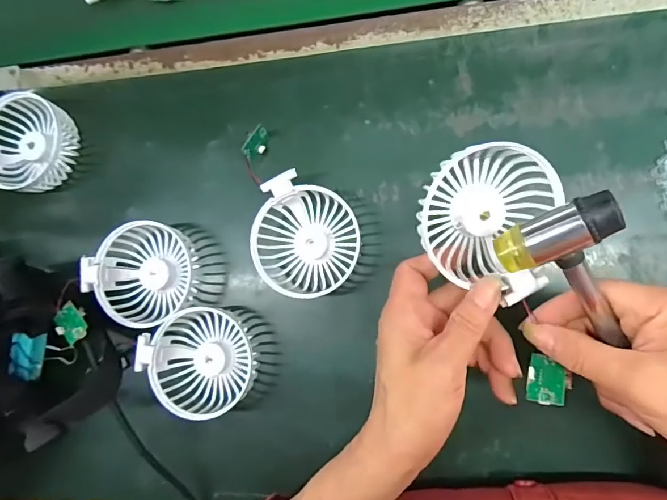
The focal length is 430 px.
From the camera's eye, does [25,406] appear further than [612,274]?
Yes

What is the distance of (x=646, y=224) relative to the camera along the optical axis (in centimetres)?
31.4

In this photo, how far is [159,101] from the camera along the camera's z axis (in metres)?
0.426

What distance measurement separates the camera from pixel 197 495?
392 mm

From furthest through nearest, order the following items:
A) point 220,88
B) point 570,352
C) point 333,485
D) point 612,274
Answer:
point 220,88 > point 612,274 > point 333,485 > point 570,352

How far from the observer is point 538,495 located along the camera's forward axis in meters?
0.275

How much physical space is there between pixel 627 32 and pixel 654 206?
5.56 inches

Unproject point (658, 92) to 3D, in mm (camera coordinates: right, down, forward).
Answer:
(255, -124, 316)

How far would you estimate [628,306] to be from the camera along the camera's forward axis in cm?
21.4

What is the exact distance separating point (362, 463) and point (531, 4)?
14.79 inches

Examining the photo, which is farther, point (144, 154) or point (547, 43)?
point (144, 154)

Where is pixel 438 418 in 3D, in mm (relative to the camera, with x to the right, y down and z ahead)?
(58, 93, 234)

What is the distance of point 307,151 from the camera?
1.266 ft

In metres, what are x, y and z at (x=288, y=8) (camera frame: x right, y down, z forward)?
(-0.042, -0.233, 0.423)

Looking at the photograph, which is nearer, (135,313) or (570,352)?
(570,352)

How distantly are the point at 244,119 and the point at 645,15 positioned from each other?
34.7 centimetres

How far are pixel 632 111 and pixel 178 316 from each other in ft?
1.329

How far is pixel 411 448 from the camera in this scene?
234mm

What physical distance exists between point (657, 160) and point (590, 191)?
0.179ft

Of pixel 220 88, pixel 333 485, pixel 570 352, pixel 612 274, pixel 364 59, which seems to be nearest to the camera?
pixel 570 352

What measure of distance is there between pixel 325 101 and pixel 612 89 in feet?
0.778

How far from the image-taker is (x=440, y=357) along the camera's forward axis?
0.236 m

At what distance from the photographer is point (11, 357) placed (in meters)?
0.392
